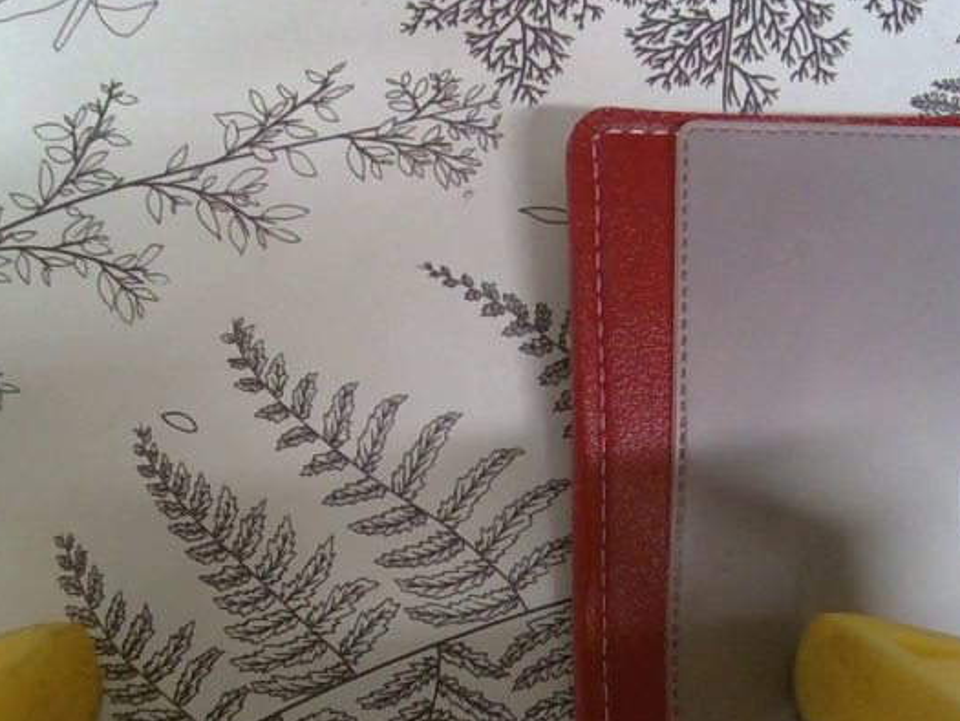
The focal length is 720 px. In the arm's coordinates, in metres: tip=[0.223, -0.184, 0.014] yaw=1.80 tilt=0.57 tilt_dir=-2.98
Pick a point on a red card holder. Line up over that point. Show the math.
Red card holder: at (622, 150)
Where the gripper would land: (448, 646)
Offset right in the image: about 0.023 m
Offset up in the image: about 0.065 m
Image right, in the arm's axes = (cos(yaw), sin(yaw)) = (cos(1.80), sin(1.80)) = (-0.227, 0.974)
Image up, in the arm's axes = (-sin(yaw), cos(yaw)) = (-0.974, -0.227)
Move = offset right * image right + offset up * image up = 0.023 * (-0.227, 0.974) + 0.065 * (-0.974, -0.227) = (-0.069, 0.008) m
New position = tip + move = (0.223, -0.184) + (-0.069, 0.008) = (0.154, -0.176) m
Distance to move = sqrt((-0.069)^2 + 0.008^2) = 0.069 m
Lined up before moving (within 0.02 m)? 0.069 >= 0.02, so no
